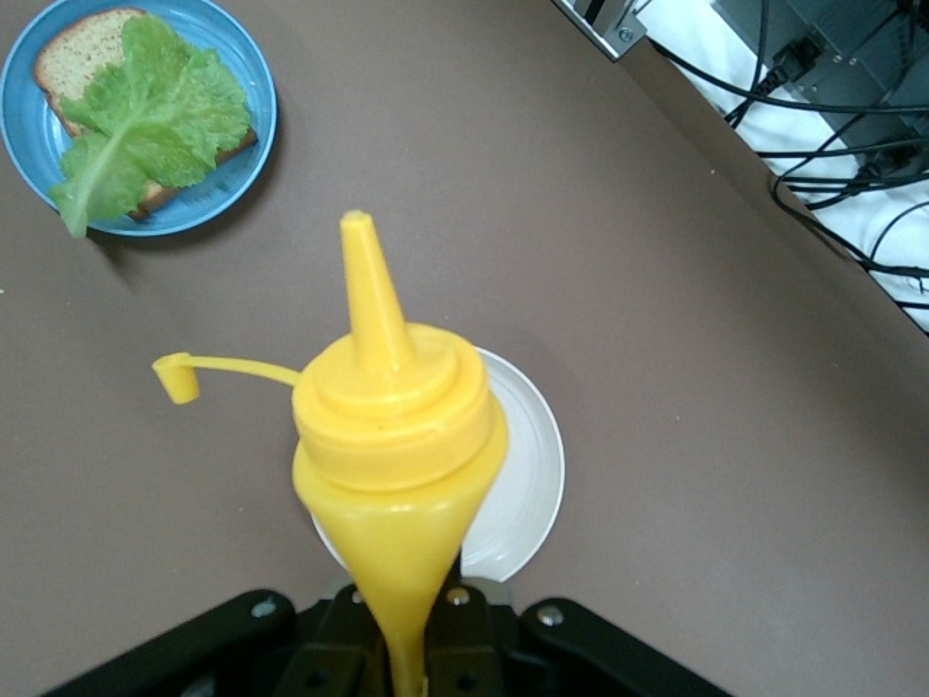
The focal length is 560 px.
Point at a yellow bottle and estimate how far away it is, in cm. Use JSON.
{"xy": [401, 421], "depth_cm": 9.7}
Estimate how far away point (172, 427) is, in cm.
43.3
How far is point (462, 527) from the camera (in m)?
0.105
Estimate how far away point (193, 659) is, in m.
0.097
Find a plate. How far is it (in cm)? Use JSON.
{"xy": [514, 522], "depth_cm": 44.5}
